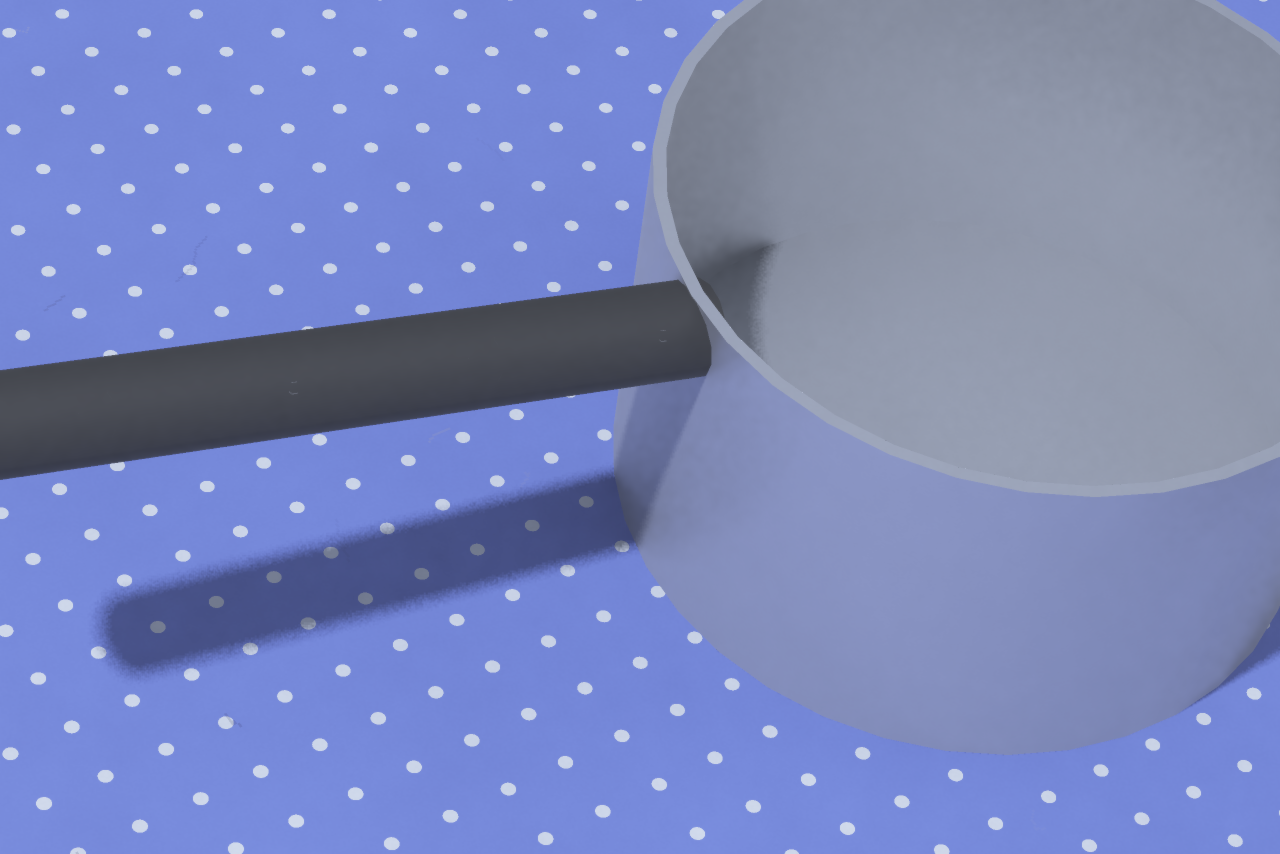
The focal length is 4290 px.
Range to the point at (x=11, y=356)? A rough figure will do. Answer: It's 101cm away.
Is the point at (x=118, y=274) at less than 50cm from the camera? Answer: no
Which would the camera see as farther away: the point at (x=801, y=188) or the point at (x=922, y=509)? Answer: The point at (x=801, y=188) is more distant.
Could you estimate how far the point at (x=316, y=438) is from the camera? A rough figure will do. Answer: 100cm or so.
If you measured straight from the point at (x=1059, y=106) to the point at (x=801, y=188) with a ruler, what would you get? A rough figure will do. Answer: Approximately 7cm.
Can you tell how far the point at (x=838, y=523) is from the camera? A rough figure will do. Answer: Maybe 92cm.
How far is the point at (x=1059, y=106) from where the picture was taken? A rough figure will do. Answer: 104cm from the camera.
